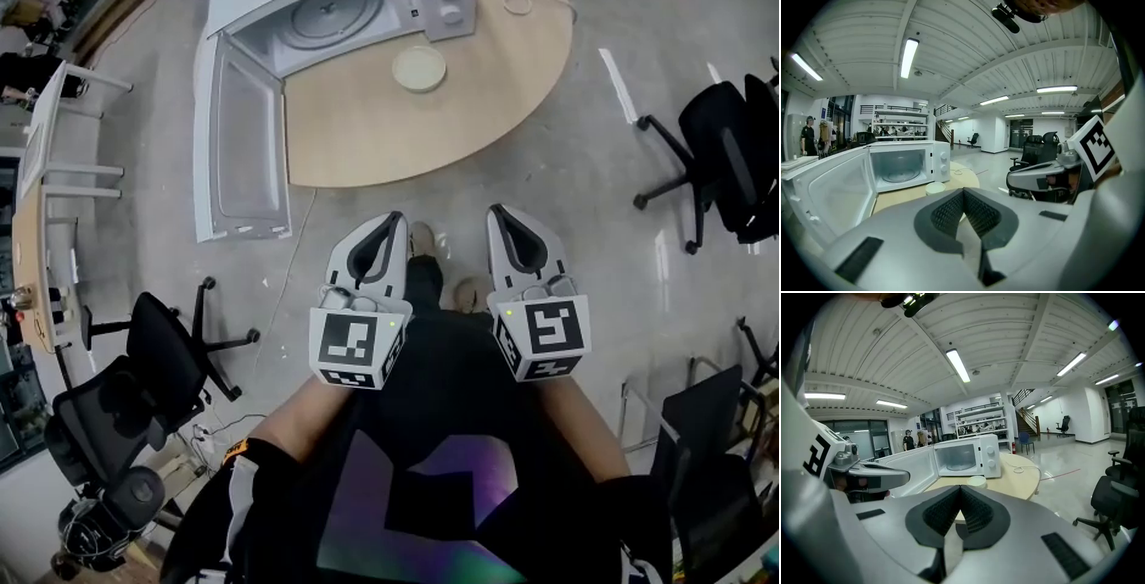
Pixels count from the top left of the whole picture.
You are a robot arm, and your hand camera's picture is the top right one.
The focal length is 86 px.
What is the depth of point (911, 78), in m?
2.137
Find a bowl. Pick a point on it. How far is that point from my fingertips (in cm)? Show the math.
Where the fingertips would meet: at (967, 186), depth: about 11.0 cm
Bowl: at (935, 187), depth: about 39.7 cm
Forward = object depth - fingertip depth = 39.7 - 11.0 = 28.7 cm
Right of the fingertips: about -14.5 cm
Down from the fingertips: about 15.5 cm
Total distance = sqrt(forward^2 + right^2 + down^2) = sqrt(28.7^2 + (-14.5)^2 + 15.5^2) = 35.7 cm
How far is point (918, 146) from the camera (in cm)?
42.8
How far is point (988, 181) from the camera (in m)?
2.061
